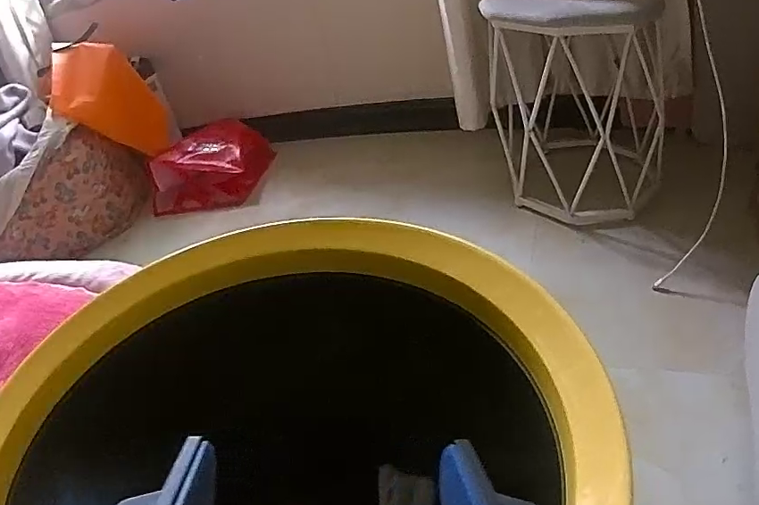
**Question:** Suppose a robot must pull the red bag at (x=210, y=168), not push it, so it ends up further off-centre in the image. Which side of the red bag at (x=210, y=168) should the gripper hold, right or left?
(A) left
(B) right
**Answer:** (A) left

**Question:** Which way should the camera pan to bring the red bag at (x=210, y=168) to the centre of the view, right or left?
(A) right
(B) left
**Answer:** (B) left

